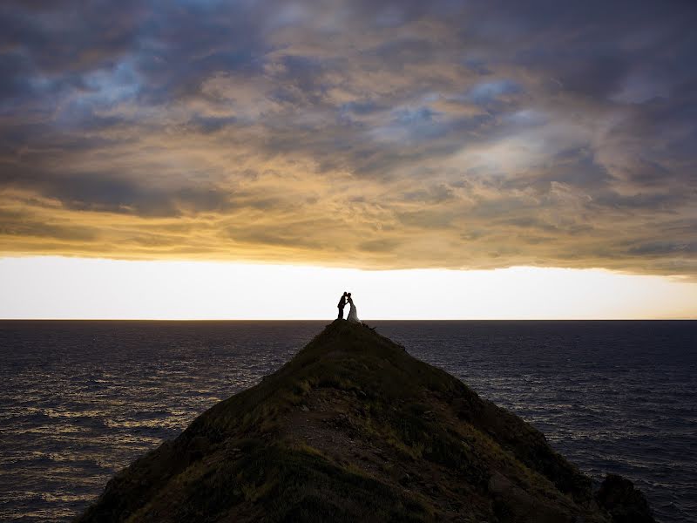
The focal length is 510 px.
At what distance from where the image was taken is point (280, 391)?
25009mm

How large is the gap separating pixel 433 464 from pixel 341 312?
19.3m

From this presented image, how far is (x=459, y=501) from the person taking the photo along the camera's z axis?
1965 cm

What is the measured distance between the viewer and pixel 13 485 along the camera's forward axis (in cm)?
4661

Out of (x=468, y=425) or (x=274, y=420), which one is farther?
(x=468, y=425)

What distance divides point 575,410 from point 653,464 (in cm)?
2417

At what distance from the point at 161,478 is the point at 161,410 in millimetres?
56635

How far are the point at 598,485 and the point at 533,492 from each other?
1117 inches

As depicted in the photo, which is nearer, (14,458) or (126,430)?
(14,458)

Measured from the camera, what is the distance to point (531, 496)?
71.5 feet

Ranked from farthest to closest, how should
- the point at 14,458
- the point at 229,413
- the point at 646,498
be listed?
the point at 14,458 → the point at 646,498 → the point at 229,413

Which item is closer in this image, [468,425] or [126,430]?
[468,425]

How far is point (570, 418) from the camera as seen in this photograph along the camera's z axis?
235ft

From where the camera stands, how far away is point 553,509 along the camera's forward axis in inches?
816

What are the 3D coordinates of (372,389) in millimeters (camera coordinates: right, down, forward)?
(1338, 7194, 28194)

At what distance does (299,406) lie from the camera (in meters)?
23.6

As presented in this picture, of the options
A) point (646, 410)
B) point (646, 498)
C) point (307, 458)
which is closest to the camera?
point (307, 458)

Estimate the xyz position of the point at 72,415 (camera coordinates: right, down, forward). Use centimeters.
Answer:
(-3967, 2234, 7295)

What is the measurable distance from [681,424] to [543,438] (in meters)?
50.7

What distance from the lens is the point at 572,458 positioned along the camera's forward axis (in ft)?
175

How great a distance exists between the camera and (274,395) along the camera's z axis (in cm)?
2488

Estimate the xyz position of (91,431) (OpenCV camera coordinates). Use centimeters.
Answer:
(-3259, 2164, 6418)

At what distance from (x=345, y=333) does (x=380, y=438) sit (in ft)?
50.2
